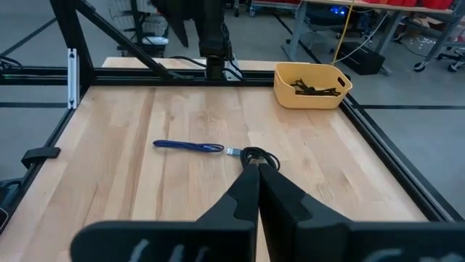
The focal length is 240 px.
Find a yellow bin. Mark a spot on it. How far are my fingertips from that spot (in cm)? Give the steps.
Where the fingertips would meet: pixel (256, 171), depth ~ 10.9 cm
Yellow bin: pixel (322, 76), depth ~ 71.9 cm
Forward = object depth - fingertip depth = 71.9 - 10.9 = 61.0 cm
Right of the fingertips ~ 26.3 cm
Down from the fingertips ~ -18.7 cm
Straight-line distance = sqrt(forward**2 + right**2 + down**2) = sqrt(61.0**2 + 26.3**2 + (-18.7)**2) = 69.0 cm
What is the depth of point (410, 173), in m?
0.489
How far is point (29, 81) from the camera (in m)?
0.625
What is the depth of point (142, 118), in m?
0.569
